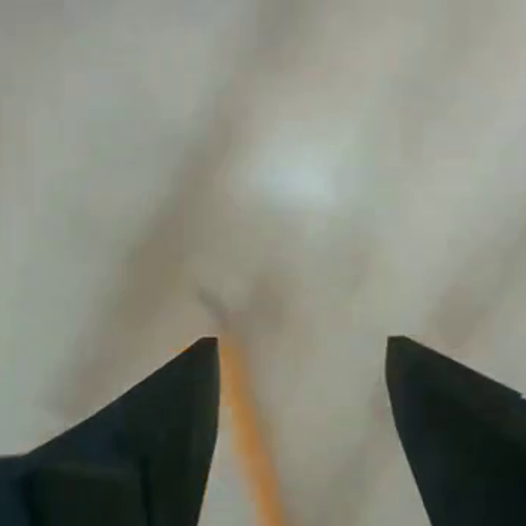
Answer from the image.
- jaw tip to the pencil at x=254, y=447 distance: 87 millimetres.
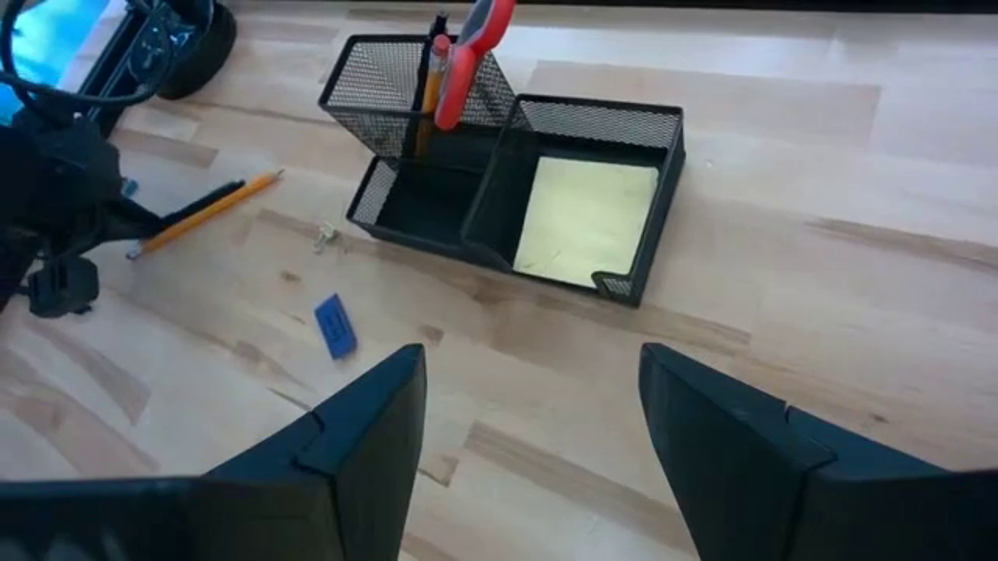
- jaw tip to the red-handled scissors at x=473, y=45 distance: 188 millimetres.
